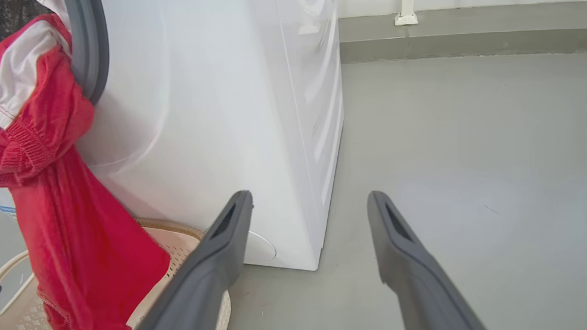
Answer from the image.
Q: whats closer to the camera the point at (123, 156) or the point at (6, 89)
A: point at (6, 89)
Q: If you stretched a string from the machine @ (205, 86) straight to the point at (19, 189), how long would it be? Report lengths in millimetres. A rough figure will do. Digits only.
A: 225
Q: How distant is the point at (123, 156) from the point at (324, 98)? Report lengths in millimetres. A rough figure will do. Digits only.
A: 272
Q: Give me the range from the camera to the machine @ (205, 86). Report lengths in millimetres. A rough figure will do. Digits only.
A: 229
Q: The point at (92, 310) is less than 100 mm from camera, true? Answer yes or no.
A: No.
